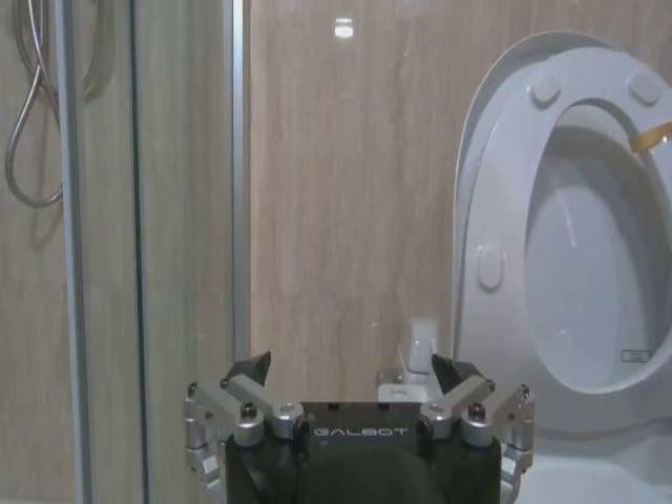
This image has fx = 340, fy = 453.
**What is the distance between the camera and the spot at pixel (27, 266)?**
Roughly 79.8 cm.

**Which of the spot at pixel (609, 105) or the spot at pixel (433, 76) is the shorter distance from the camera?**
The spot at pixel (609, 105).

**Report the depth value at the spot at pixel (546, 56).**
It's about 54.1 cm away.

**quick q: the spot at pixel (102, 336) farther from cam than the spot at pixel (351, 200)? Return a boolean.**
false

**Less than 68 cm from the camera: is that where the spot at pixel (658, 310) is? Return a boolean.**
true

